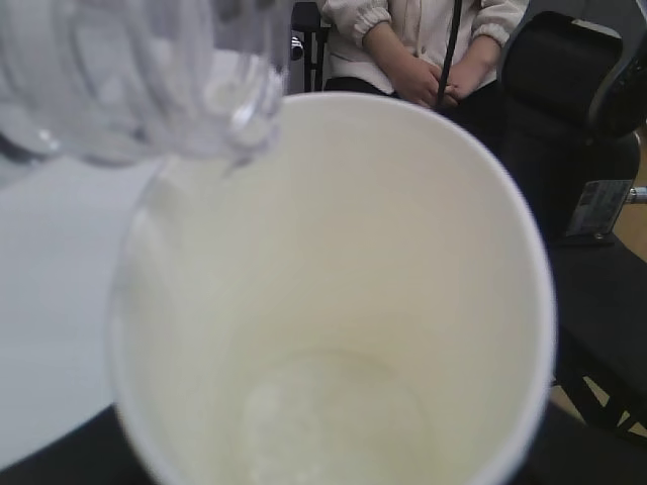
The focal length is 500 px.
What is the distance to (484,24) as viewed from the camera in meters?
1.08

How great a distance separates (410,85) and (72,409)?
0.86m

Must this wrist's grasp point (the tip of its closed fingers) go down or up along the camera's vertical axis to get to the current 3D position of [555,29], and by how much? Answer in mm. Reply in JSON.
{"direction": "up", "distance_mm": 146}

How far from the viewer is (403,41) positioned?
3.489 ft

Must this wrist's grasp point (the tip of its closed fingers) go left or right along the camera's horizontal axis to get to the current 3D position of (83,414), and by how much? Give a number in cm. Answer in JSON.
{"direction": "left", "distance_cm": 15.0}

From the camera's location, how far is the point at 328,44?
3.750ft

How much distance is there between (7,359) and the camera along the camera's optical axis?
33.8 centimetres

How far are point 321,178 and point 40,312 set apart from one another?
0.34m

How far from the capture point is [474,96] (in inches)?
44.91

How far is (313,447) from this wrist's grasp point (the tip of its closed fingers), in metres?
0.03

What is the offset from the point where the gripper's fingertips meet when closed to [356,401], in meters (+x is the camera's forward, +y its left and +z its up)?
(0.018, -0.007, -0.017)

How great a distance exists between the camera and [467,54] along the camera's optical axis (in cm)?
107.4

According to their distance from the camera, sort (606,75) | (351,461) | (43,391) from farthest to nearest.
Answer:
(43,391), (606,75), (351,461)

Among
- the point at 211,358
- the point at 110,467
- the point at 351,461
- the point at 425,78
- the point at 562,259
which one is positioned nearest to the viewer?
the point at 110,467

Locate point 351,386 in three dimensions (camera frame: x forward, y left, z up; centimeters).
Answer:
(14.1, -0.8, -4.5)

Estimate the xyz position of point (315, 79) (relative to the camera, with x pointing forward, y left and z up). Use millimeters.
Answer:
(1216, 19, 358)

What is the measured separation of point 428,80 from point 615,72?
2.423 feet

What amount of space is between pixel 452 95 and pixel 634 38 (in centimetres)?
78.2

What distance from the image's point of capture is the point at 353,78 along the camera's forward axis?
3.501ft

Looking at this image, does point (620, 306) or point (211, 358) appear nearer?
point (211, 358)

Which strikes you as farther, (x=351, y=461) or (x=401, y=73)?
(x=401, y=73)

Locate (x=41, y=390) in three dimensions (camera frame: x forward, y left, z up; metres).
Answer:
(0.321, 0.180, -0.105)

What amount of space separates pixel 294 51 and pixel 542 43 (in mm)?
729

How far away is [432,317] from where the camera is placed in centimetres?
11.3

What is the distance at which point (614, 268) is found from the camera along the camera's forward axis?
1.201 ft

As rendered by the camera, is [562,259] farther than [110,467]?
Yes
